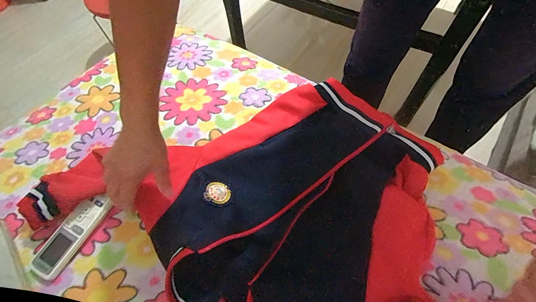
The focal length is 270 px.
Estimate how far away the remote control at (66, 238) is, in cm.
42.6
